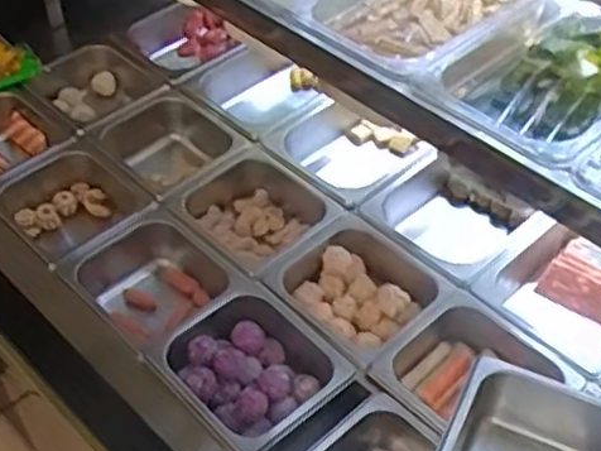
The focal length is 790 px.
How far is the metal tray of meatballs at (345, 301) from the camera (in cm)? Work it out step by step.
Endpoints: (309, 236), (409, 329)
True size ~ 16.1 cm
Size in pixels = sqrt((409 - 309)**2 + (329 - 236)**2) = 137 px
Depth = focal length * true size / size in pixels = 790 * 16.1 / 137 = 92.8 cm
